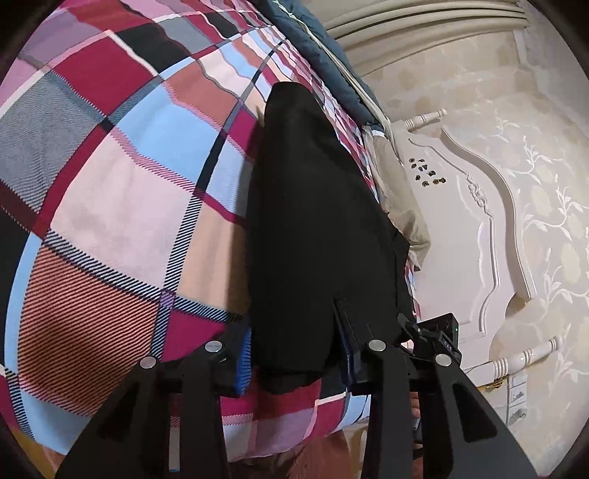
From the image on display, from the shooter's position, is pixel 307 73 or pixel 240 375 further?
pixel 307 73

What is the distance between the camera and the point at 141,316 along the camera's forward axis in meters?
0.069

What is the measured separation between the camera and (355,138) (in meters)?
0.724

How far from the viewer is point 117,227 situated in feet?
0.223

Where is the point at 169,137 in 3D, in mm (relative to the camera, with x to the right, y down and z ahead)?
(-68, -60, 99)

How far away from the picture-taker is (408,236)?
0.693 metres

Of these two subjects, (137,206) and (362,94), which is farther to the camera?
(362,94)

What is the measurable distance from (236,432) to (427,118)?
1.818 m

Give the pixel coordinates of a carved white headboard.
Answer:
[490,236]

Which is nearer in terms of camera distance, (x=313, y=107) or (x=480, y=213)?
(x=313, y=107)

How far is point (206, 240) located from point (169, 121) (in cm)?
7.3

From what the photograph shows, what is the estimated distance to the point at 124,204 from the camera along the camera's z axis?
72 millimetres

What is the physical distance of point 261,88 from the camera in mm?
224

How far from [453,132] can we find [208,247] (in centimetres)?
155.7

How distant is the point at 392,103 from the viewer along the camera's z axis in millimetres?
1347

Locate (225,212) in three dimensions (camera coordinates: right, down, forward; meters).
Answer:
(-0.040, -0.020, 0.125)

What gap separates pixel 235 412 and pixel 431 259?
3.226 ft

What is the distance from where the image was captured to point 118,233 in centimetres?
6.8
